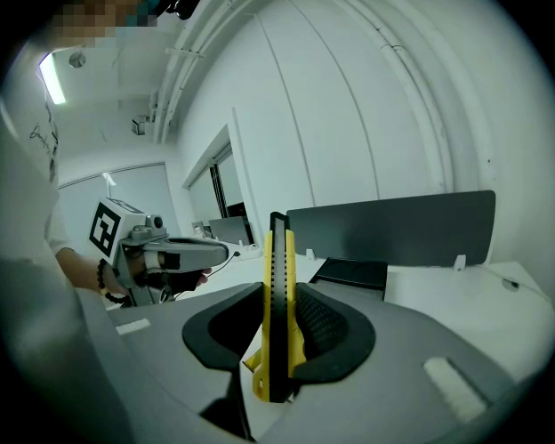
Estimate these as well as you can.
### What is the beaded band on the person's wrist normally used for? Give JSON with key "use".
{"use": "worn as jewellery"}

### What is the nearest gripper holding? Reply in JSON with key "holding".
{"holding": "yellow and black utility knife"}

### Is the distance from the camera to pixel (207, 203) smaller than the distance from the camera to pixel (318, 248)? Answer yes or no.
No.

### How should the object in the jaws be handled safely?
Grip it by its body and keep the blade retracted when it is not cutting.

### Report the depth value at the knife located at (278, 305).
10.7 cm.

